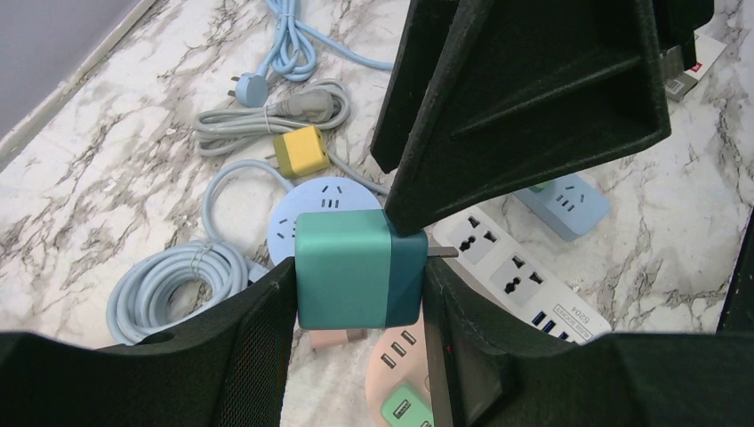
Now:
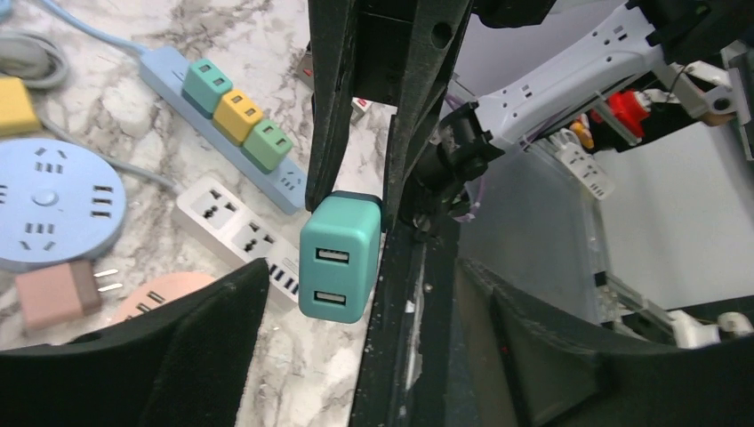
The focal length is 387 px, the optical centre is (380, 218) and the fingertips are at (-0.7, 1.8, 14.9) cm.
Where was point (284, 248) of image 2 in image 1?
[556, 291]
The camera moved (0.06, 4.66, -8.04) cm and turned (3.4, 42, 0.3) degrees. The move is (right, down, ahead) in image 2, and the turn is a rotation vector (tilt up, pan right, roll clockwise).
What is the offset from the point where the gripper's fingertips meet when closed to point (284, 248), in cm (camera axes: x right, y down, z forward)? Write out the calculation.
In image 1: (556, 291)
Lens distortion: small
With the camera's turn undone = (556, 291) rotated by (-3.4, -42, -0.3) degrees = (258, 312)
Disparity in y = 312 − 248 = 64 px
Pixels from centre = 312 − 218 = 94 px
Depth = (focal length × move down − pixels from centre × move ahead) / disparity = (387 × 4.66 − 94 × (-8.04)) / 64 = (1803.42 − (-755.76)) / 64 = 2559.18 / 64 = 40.0 cm
Right of the camera = (x − centre x) × depth / focal length = (284 − 380) × 40.0 / 387 = -9.9 cm
Down from the camera = (y − centre y) × depth / focal length = (248 − 218) × 40.0 / 387 = 3.1 cm
From the fingertips = (right, down, depth) − fingertips = (-9.9, 3.1, 40.0) − (-0.7, 1.8, 14.9) = (-9.2, 1.3, 25.1) cm
If I closed now, would that point be between the fingertips? no
